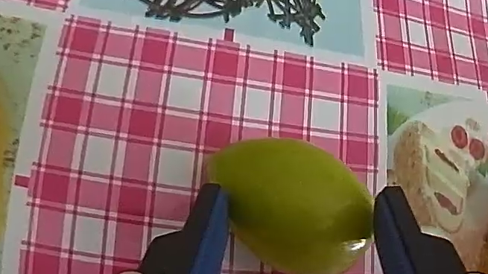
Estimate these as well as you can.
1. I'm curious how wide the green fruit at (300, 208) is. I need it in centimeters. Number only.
5.1
